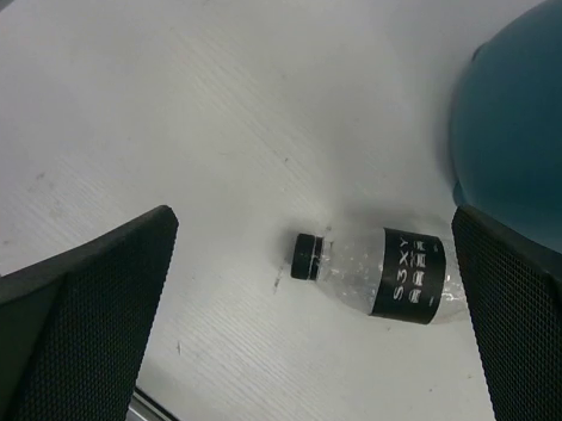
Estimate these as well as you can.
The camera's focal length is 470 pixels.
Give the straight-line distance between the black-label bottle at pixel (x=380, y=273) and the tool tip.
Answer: Around 175 mm
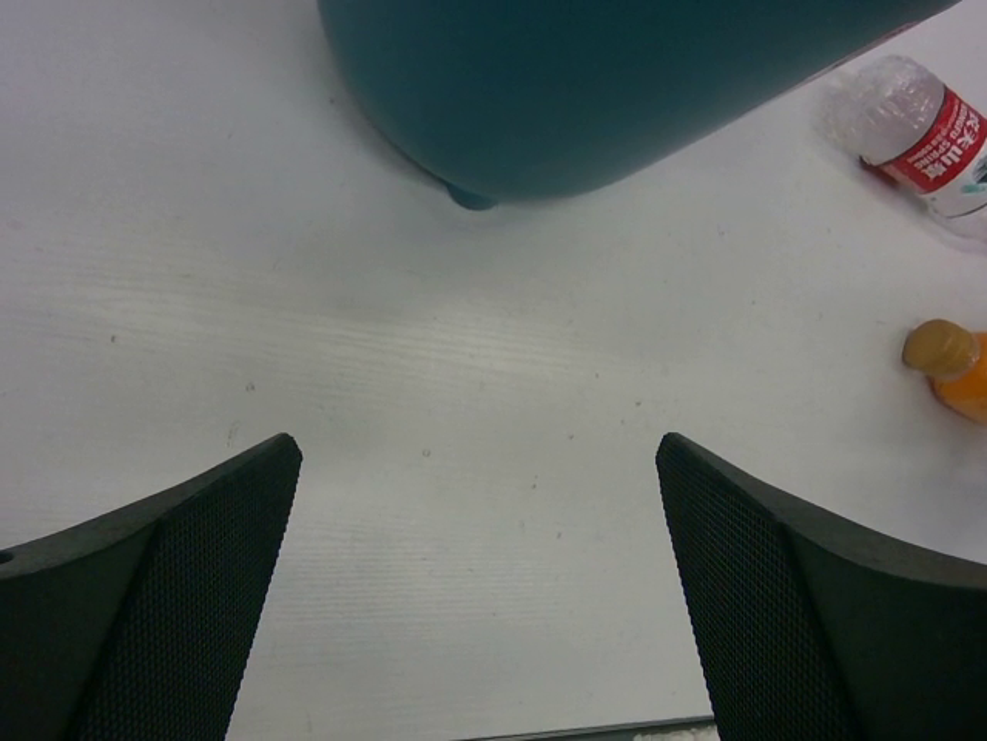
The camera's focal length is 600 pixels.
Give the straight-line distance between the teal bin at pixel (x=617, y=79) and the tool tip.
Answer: Around 128 mm
